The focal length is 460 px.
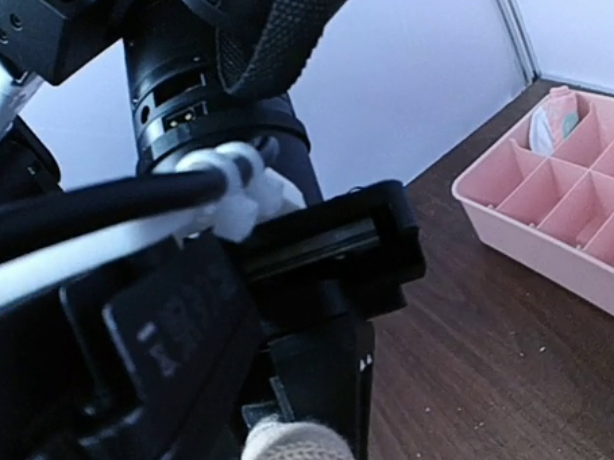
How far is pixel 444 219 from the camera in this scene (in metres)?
0.605

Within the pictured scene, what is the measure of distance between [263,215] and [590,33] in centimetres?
73.0

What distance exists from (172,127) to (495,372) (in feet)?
1.280

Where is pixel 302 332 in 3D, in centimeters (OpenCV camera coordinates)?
(-0.1, 2.7, 11.9)

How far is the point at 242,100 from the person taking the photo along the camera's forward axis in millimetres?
130

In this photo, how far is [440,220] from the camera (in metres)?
0.609

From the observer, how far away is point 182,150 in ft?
0.418

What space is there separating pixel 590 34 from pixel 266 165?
0.719 meters

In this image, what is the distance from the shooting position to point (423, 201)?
658 mm

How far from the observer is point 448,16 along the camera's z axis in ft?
2.275

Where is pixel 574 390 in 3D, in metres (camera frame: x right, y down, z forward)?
(0.239, 0.141, 0.343)

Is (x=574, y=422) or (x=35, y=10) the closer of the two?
(x=35, y=10)

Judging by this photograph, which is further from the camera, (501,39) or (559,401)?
(501,39)

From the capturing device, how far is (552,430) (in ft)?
1.081

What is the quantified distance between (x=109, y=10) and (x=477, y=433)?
0.412 metres

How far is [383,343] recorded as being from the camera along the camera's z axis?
50.5 cm

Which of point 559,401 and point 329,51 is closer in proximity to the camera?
point 559,401

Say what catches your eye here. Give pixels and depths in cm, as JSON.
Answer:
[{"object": "pink tray", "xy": [559, 258], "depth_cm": 38.8}]
